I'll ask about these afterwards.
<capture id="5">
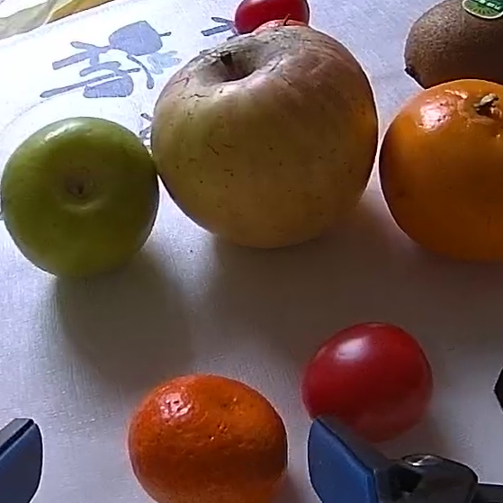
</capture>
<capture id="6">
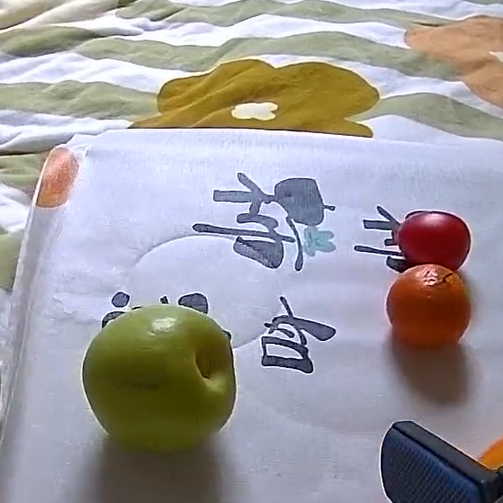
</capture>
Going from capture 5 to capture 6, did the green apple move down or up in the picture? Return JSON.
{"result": "down"}
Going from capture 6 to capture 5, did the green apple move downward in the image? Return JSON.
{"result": "no"}
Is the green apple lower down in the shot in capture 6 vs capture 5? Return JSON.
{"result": "yes"}
